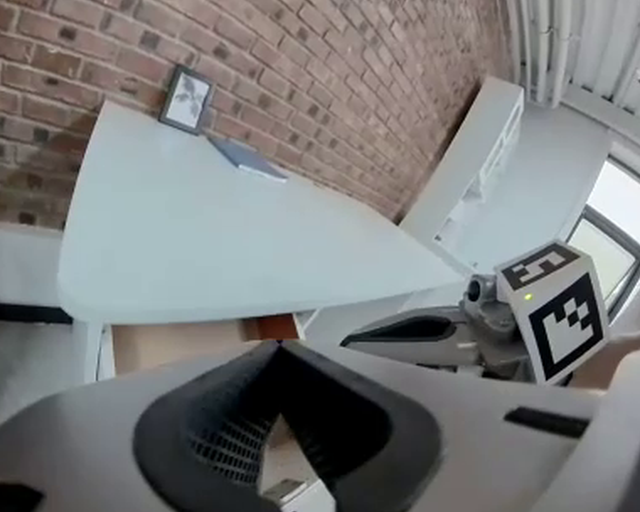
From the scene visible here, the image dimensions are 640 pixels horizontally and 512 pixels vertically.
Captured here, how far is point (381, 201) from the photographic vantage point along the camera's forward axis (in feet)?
5.00

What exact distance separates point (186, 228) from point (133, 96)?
517 millimetres

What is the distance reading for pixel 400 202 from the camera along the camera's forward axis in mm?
1702

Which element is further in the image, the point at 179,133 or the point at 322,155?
the point at 322,155

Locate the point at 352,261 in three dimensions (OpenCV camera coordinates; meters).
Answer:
(0.053, 0.010, 0.417)

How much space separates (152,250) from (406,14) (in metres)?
1.22

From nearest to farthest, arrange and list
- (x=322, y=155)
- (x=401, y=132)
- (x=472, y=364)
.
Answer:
(x=472, y=364), (x=322, y=155), (x=401, y=132)

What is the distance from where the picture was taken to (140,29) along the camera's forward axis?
33.8cm

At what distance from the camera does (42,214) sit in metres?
0.43

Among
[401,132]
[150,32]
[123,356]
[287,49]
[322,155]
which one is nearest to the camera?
[123,356]

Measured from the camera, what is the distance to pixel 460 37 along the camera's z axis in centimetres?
103.2

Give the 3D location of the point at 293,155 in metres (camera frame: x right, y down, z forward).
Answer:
(-0.089, -0.366, 0.878)

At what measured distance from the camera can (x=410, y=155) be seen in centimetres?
140.7

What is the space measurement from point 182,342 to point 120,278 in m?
0.28

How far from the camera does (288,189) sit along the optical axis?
0.59m

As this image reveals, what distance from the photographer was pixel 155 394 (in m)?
0.06

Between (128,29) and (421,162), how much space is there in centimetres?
164.1

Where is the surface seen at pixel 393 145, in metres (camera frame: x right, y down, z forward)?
(0.394, -0.560, 1.240)

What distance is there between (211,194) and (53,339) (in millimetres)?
864

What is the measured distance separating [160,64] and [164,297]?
0.62 metres

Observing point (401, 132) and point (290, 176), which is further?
point (401, 132)

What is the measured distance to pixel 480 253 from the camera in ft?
8.04

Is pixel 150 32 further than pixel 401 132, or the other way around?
pixel 401 132
